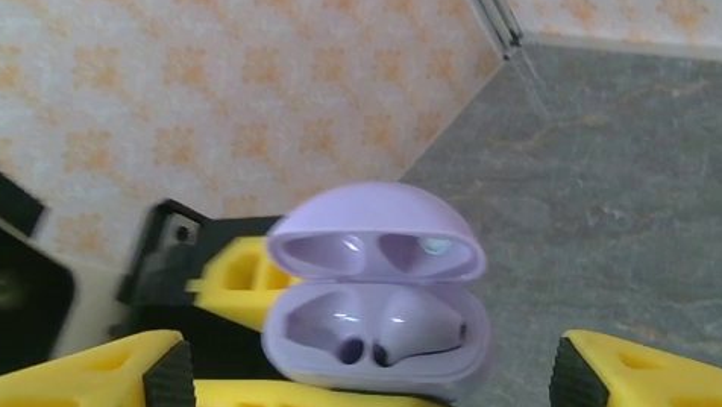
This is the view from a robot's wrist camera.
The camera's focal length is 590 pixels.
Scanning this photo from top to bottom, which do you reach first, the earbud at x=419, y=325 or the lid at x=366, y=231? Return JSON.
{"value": "the lid"}

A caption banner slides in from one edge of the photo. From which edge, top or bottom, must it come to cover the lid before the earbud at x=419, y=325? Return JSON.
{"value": "top"}

